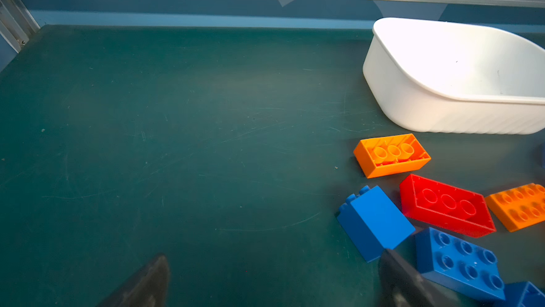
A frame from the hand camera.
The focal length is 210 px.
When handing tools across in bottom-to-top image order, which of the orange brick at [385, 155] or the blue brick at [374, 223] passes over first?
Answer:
the blue brick
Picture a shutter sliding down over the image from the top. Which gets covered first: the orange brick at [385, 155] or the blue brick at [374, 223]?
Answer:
the orange brick
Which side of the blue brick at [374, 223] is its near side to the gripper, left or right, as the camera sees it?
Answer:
left
